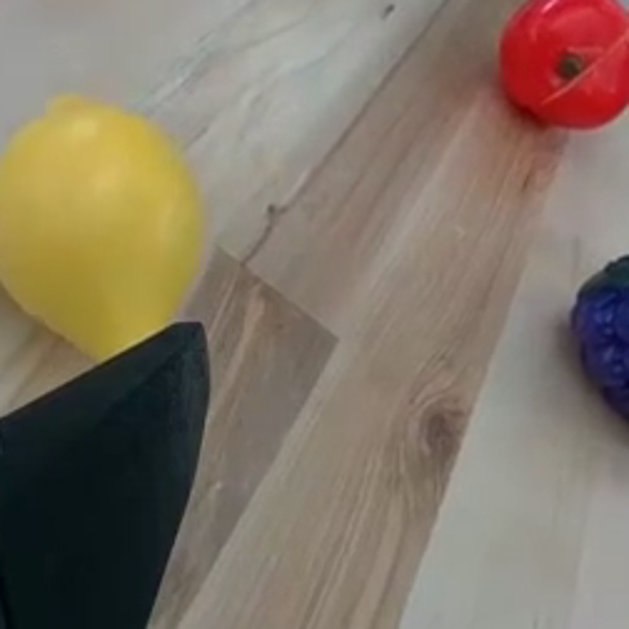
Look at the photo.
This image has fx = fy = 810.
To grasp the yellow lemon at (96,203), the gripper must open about 4.4 cm.
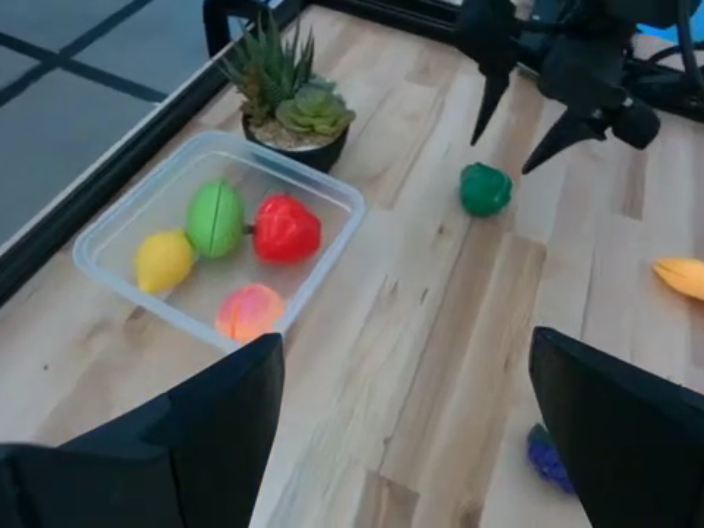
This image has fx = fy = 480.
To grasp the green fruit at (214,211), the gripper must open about 4.7 cm.
